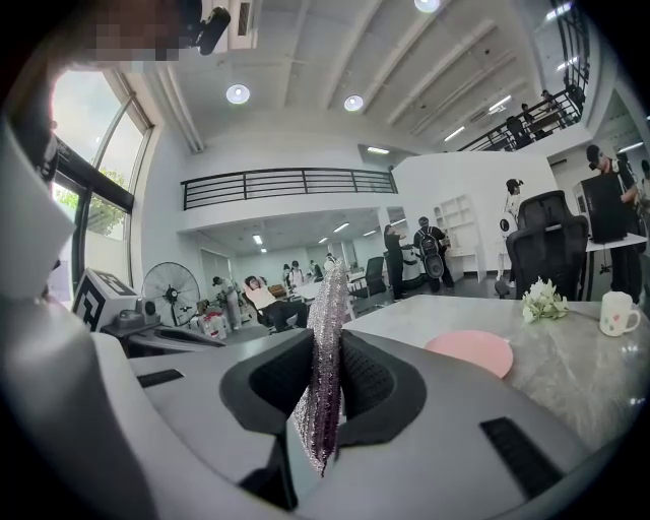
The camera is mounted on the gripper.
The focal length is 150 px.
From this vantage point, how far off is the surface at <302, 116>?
Approximately 3.67 m.
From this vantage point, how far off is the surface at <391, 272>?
Approximately 3.22 m.
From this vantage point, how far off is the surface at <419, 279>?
Approximately 3.43 m.
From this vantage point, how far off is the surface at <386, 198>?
Approximately 4.51 m.
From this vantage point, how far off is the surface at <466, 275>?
Approximately 2.94 m.
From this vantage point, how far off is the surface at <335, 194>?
Approximately 3.95 m.
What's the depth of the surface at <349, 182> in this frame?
Approximately 4.22 m.
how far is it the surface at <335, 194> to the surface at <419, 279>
Approximately 3.07 m.
